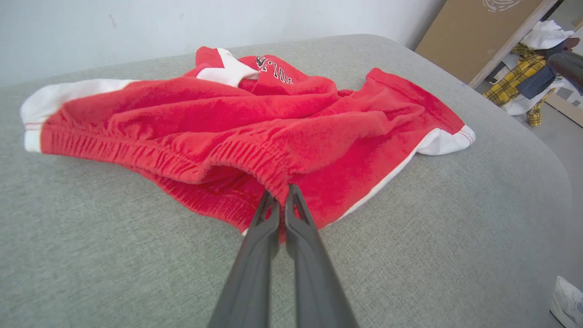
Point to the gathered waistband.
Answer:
(255, 160)

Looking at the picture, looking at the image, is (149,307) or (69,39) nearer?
(149,307)

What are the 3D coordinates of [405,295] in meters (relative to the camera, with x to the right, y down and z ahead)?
(0.081, 0.086, 0.154)

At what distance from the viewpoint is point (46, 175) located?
138mm

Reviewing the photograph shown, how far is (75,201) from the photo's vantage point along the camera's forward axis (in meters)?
0.133

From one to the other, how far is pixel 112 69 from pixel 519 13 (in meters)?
1.060

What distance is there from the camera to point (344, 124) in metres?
0.168

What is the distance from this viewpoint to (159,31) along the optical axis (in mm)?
376

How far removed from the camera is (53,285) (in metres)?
0.106

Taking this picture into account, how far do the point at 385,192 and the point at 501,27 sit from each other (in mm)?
928

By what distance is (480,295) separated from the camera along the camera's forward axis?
168mm

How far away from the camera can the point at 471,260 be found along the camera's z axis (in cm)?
18.6

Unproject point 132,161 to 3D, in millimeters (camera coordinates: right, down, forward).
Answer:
(-104, -9, 144)

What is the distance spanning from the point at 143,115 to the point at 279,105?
0.105m

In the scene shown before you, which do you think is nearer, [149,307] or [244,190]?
[149,307]

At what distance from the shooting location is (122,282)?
0.115 meters

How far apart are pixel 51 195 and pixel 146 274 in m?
0.082
